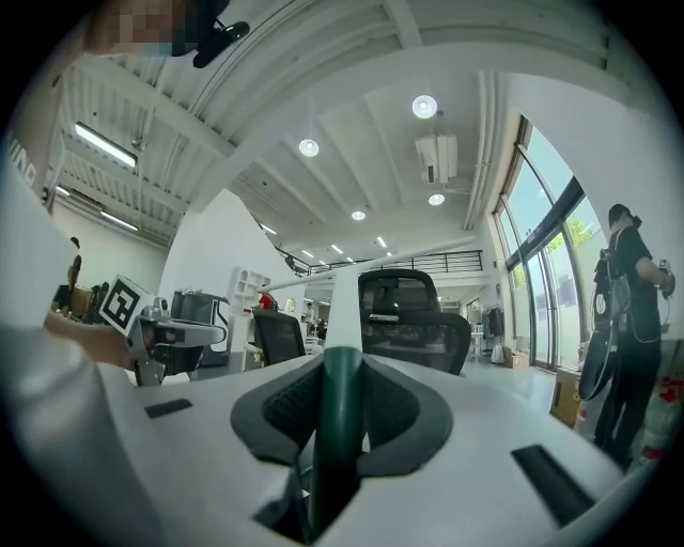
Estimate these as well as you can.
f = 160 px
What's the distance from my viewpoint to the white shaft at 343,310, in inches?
~4.4 in
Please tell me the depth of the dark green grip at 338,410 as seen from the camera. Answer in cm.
~7.1 cm
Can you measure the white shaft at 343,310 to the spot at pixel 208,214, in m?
~3.936 m
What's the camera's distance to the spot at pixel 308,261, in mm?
~7357 mm
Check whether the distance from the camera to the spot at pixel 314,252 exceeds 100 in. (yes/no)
Yes
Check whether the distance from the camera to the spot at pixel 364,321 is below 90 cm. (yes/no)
Yes
